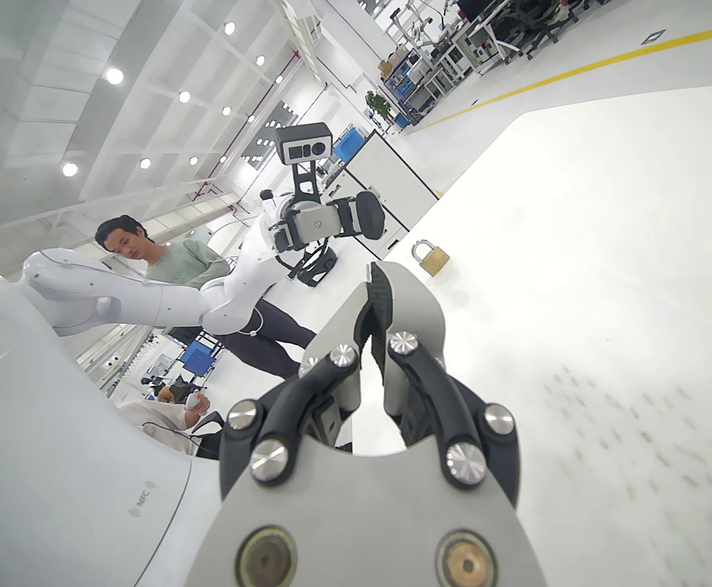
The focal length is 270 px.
Find the distance between the brass padlock at column 430, row 257 and the spot at pixel column 302, row 391. (in centimetres)
Answer:
~40.2 cm
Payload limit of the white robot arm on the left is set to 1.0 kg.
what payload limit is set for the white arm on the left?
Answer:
The payload limit is set to 1.0 kg.
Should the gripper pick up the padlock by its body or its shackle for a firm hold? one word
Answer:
Body
How far off is the spot at pixel column 189, row 124 from whoever took this picture? (in centimetres)
Answer:
~429.8 cm
The spot at pixel column 498, row 366 and the spot at pixel column 479, row 479: distance? (in centimetres)
Answer:
~23.0 cm
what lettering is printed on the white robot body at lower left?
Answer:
It has NFC printed on it.
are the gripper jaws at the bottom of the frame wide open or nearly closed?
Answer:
The jaw tips are nearly closed.
